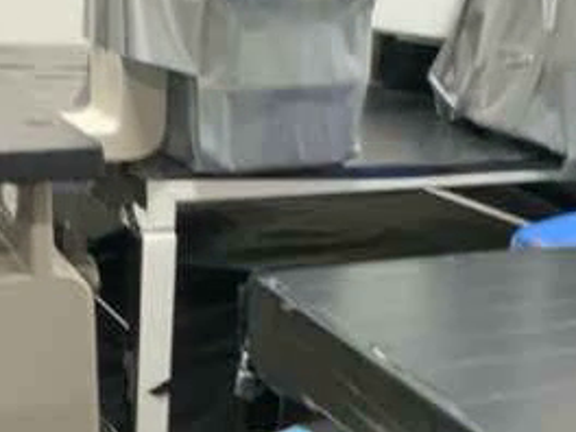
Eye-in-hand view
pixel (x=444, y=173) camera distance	48.5 centimeters
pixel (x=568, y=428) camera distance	21.2 centimeters
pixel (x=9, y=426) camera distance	37.8 centimeters
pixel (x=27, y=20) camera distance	101.2 centimeters
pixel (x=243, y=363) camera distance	30.2 centimeters
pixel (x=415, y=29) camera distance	70.3 centimeters
